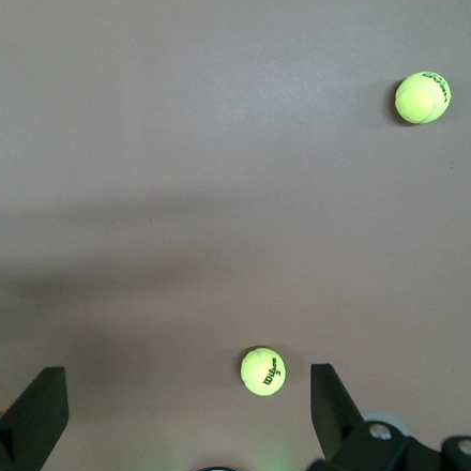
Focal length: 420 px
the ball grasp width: 7 cm
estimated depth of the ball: 61 cm
